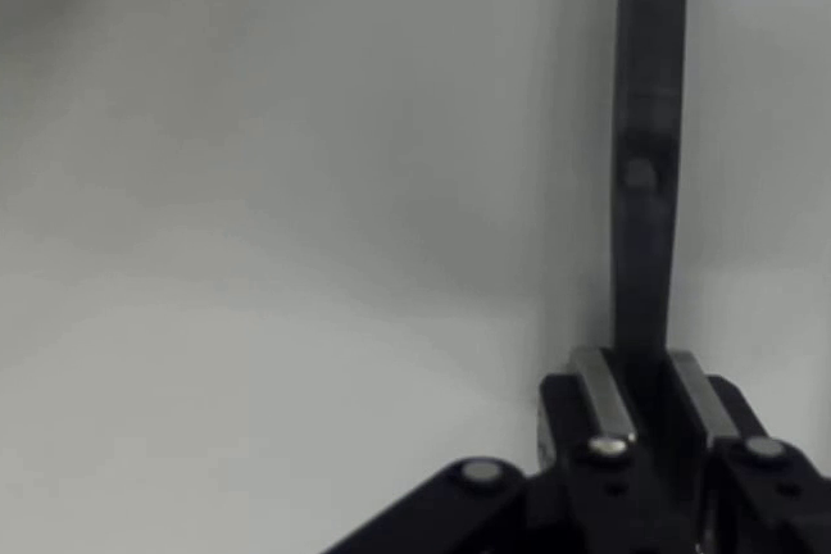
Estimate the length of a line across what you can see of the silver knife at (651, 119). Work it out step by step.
True size ~ 1.2 cm
Edge pixels: (612, 118), (681, 121)
Size in pixels = sqrt((681 - 612)**2 + (121 - 118)**2) = 69 px
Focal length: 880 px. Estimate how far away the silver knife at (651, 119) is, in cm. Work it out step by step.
Distance from the camera = focal length * true size / size in pixels = 880 * 1.2 / 69 = 15.3 cm
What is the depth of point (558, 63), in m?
0.157
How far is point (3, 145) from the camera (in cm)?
14.7
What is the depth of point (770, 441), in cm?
12.6
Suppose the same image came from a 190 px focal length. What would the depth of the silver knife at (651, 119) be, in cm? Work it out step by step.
Distance from the camera = focal length * true size / size in pixels = 190 * 1.2 / 69 = 3.3 cm
